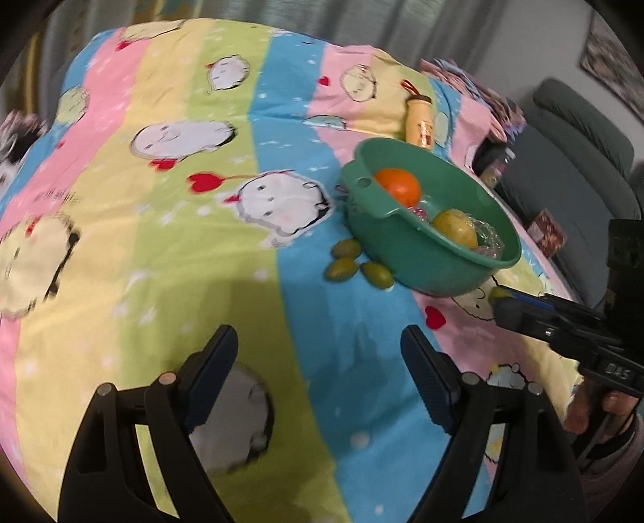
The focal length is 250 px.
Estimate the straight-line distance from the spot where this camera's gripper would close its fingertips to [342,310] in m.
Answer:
0.06

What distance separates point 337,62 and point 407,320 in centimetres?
52.3

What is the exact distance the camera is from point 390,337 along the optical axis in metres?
0.18

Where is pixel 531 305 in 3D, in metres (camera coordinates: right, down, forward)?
(0.122, 0.025, 0.104)

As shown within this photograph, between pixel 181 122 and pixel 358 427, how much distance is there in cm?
47.0

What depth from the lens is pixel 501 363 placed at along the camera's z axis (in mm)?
182

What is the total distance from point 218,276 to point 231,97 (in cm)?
39.3

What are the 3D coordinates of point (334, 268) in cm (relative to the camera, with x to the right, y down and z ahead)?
(0.9, 0.5, 19.9)

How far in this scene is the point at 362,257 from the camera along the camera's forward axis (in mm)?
229

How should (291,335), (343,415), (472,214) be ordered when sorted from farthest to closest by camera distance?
(472,214)
(291,335)
(343,415)

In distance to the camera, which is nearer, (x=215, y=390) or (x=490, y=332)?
(x=215, y=390)

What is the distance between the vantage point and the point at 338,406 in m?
0.14

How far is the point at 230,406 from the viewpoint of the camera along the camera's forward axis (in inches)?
4.67

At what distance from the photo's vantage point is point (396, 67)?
1.507ft

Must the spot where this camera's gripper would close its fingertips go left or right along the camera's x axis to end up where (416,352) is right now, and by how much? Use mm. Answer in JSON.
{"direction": "right", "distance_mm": 40}

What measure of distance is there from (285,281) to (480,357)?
0.623ft

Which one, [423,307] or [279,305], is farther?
[423,307]

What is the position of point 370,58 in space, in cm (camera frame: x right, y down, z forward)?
(10.5, -44.8, 39.7)

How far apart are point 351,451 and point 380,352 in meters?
0.08

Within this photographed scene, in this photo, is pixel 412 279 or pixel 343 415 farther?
pixel 412 279

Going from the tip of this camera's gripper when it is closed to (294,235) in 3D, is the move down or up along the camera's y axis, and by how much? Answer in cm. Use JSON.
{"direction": "up", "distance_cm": 5.9}

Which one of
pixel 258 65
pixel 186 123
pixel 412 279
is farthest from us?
pixel 258 65

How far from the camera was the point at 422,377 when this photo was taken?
0.09 m

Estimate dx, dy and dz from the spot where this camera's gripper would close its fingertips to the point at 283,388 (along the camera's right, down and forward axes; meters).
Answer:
(-0.024, 0.043, 0.007)

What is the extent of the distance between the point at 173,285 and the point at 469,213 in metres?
0.35

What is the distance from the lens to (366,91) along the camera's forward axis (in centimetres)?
44.6

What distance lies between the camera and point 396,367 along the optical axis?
0.16m
